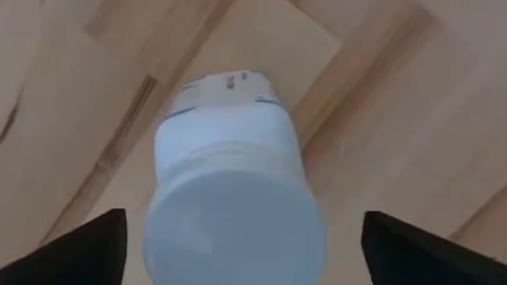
I need the distance between the fingertips and the small white labelled bottle at x=236, y=215. (in millimeters) Use a full sentence.
=> Measured at the fingertips, my distance to the small white labelled bottle at x=236, y=215 is 27 mm.
